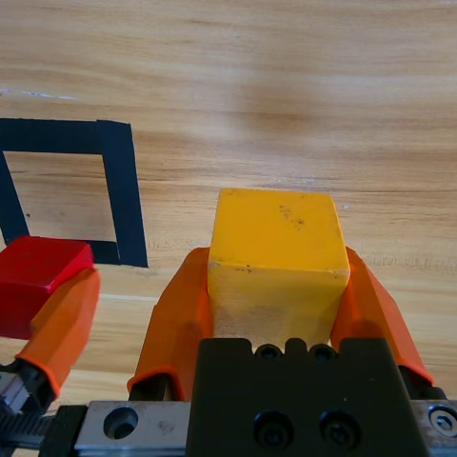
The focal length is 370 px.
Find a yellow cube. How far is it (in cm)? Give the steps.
Pixel: (279, 271)
Endpoints: (208, 264), (349, 274)
Apparent size = sqrt((349 - 208)^2 + (274 - 264)^2) = 141 px
True size: about 4.2 cm
Depth = focal length * true size / apparent size = 370 * 4.2 / 141 = 11.0 cm
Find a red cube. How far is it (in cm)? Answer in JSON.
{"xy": [15, 283], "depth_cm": 17.4}
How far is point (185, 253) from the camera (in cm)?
25.8
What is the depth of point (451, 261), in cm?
25.0
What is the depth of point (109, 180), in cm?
23.2
